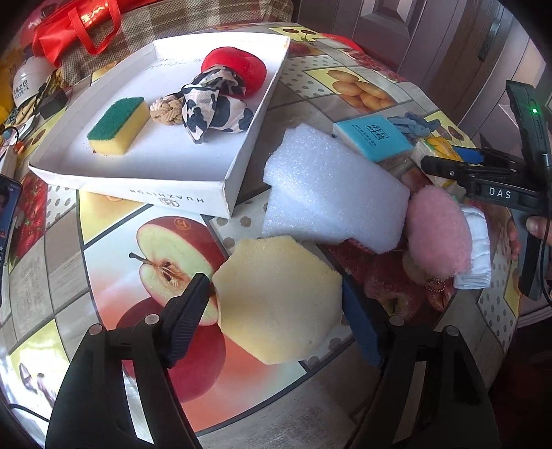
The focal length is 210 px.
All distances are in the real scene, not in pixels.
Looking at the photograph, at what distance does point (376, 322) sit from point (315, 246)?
7.1 cm

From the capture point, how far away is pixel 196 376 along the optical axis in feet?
0.309

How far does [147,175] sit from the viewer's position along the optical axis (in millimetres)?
143

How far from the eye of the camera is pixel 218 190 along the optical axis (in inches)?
3.91

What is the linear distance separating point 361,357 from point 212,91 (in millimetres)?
201

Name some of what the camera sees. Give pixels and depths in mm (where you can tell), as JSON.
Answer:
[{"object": "cow-print cloth", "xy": [214, 107], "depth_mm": 127}, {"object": "rope knot", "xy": [167, 110]}, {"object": "green-yellow sponge", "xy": [117, 124], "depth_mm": 129}, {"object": "white box tray", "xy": [220, 193], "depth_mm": 101}, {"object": "red plush cushion", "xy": [238, 67]}, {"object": "folded white cloth", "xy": [477, 249]}]

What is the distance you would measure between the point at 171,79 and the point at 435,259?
33.5cm

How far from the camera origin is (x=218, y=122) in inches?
5.32

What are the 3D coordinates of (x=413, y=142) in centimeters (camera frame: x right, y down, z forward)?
(13.8, -8.2, 16.3)

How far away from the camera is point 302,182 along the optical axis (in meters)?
0.111

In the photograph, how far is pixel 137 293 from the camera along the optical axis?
4.31 inches

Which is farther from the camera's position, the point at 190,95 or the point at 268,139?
the point at 268,139

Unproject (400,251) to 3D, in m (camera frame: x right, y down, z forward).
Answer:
(0.096, 0.019, 0.139)

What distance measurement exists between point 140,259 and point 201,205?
5.7 centimetres

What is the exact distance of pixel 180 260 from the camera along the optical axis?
122 mm

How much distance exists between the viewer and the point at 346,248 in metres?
0.137

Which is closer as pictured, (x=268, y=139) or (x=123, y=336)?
(x=123, y=336)

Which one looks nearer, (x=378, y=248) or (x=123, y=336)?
(x=123, y=336)
